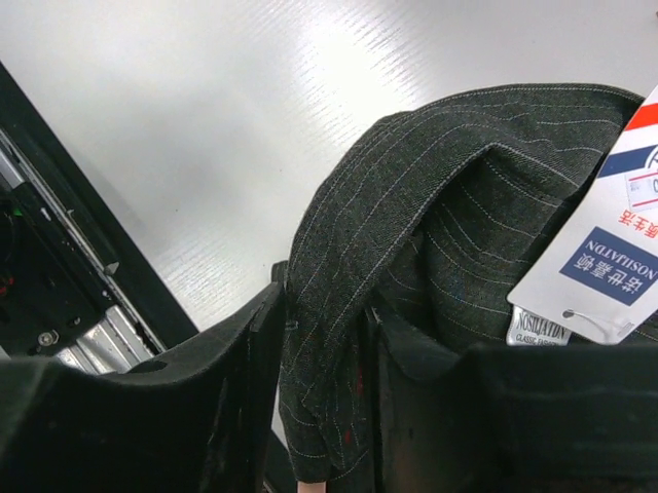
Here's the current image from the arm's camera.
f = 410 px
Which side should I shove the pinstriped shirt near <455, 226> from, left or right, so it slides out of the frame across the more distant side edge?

right

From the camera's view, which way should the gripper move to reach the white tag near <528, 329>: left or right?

right

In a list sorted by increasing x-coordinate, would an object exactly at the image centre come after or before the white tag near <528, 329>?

before

